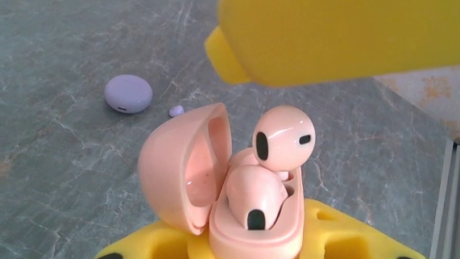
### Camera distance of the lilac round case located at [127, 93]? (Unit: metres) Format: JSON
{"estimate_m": 0.335}

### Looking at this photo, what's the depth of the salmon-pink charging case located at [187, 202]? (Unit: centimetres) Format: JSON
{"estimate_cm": 6.1}

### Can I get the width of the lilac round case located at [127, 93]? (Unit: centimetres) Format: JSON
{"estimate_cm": 4.8}

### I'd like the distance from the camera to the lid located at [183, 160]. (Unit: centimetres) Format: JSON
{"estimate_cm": 6.1}

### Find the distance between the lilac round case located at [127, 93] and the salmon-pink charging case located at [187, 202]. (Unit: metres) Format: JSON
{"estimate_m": 0.301}

